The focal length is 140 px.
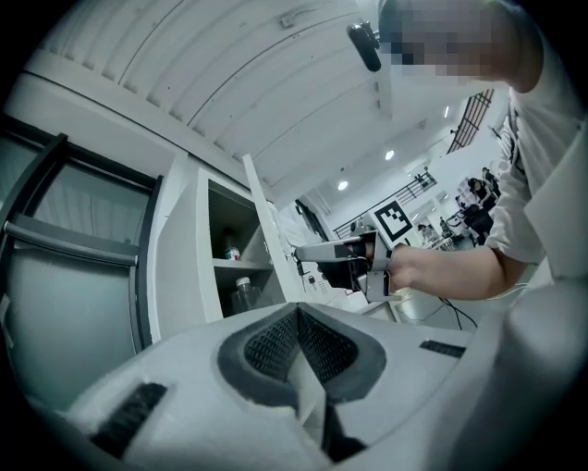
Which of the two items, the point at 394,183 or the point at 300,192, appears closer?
the point at 300,192

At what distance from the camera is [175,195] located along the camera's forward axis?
0.645 m

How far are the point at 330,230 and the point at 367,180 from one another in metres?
3.270

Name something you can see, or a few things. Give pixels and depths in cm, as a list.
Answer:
- bottle (242, 293): 34.5 cm

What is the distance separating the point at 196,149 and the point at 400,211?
4.535 feet

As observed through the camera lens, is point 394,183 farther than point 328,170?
Yes

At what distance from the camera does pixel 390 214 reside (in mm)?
185

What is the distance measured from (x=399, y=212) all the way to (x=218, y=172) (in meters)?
1.434

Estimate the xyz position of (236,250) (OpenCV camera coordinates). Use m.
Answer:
(-0.235, 0.060, 0.544)

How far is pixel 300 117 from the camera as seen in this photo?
3.768 ft

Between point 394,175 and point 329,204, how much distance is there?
3.739 metres

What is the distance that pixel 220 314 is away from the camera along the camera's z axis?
0.191m

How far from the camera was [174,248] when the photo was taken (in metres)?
0.283

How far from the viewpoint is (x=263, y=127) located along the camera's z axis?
1.127 m

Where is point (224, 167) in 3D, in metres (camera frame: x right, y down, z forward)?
(-0.662, -0.641, 1.174)

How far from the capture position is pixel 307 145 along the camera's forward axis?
146.4 cm

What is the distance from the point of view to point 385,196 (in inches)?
235.73
